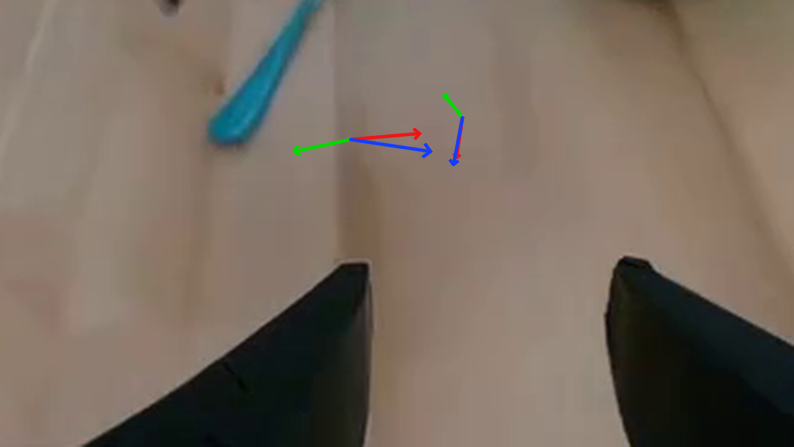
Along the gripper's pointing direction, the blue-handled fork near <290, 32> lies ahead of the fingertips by 9.0 inches.
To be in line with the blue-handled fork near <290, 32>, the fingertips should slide 2.7 inches to the left.
